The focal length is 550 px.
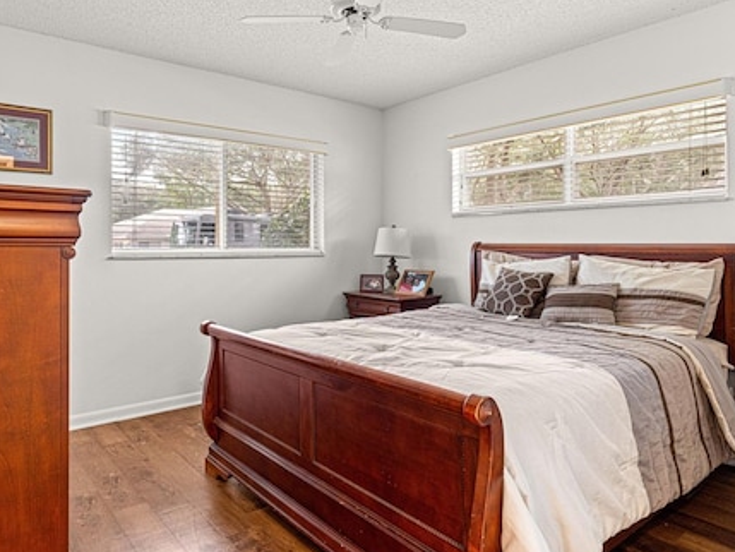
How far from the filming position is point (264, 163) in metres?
4.42

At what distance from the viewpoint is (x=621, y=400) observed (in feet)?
6.98

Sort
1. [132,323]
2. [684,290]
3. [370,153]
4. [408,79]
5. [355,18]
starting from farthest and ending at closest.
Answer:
1. [370,153]
2. [408,79]
3. [132,323]
4. [684,290]
5. [355,18]

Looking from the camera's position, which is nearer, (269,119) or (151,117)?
(151,117)

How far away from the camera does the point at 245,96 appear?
4.19m

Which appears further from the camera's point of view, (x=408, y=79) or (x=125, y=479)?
(x=408, y=79)

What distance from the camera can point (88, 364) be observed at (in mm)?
3432

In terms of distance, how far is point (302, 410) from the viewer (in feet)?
7.48

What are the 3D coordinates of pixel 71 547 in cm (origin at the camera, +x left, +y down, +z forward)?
(115, 105, 209)

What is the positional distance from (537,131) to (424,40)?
1077 mm

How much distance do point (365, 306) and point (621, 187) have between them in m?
2.08

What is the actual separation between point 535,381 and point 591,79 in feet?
8.28

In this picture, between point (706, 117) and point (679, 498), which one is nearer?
point (679, 498)

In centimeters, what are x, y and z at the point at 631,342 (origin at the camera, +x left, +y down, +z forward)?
(-119, 29, 269)

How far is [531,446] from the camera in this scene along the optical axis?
174cm

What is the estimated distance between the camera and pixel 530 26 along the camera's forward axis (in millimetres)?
3315

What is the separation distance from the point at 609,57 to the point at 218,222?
2.90 metres

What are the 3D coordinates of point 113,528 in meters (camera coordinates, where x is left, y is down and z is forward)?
(1.06, 1.05, 2.24)

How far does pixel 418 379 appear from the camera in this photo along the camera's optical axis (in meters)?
1.91

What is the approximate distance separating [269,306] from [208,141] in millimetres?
1393

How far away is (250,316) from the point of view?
4325mm

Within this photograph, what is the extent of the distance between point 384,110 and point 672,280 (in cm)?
298

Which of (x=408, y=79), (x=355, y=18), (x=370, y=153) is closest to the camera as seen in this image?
(x=355, y=18)
